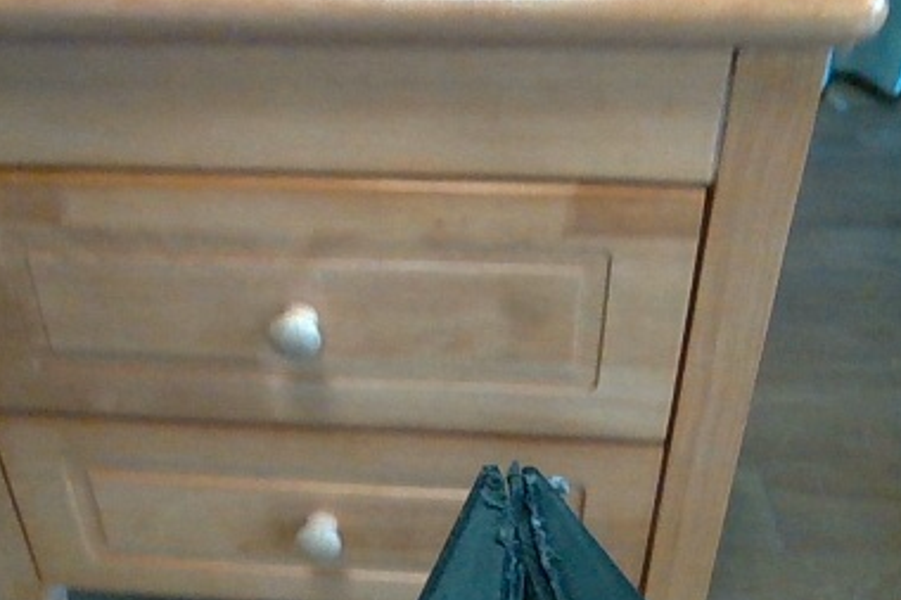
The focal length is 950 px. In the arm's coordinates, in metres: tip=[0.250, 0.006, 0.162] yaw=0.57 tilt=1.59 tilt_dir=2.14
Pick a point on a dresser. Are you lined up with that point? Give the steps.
Dresser: at (302, 171)
Going straight down, the gripper lands: below the image
Error right in the image ≈ -0.060 m
Error up in the image ≈ 0.316 m
Image right, in the arm's axes = (cos(yaw), sin(yaw)) = (cos(0.57), sin(0.57)) = (0.842, 0.540)
Image up, in the arm's axes = (-sin(yaw), cos(yaw)) = (-0.540, 0.842)
Move = error right · image right + error up · image up = -0.060 · (0.842, 0.540) + 0.316 · (-0.540, 0.842) = (-0.221, 0.234) m
Target = tip + move = (0.250, 0.006) + (-0.221, 0.234) = (0.029, 0.240) m
Length of the move = √((-0.221)² + 0.234²) = 0.322 m
Lined up (within 0.02 m)? 0.322 ≥ 0.02, so no
